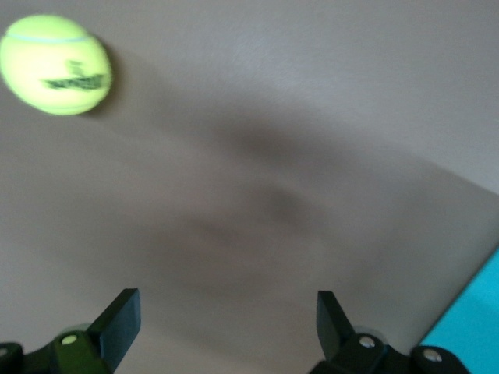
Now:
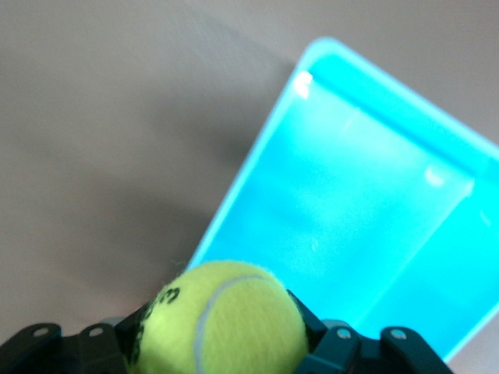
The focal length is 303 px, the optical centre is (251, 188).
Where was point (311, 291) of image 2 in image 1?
out of view
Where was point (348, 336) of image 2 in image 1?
on the gripper
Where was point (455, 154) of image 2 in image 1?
out of view
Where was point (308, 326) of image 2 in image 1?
on the gripper
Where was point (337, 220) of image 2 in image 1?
out of view
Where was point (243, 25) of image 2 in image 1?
[477, 176]
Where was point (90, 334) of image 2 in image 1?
on the gripper
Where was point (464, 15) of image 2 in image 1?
out of view
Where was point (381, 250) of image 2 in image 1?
out of view
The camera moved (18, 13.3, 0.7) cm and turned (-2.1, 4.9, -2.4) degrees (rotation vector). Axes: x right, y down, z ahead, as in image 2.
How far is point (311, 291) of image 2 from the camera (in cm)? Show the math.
In image 1: out of view, so can't triangulate
Depth ≈ 35.6 cm
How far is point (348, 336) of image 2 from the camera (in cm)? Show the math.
In image 1: it moves with the camera, so can't triangulate
Depth ≈ 10.6 cm
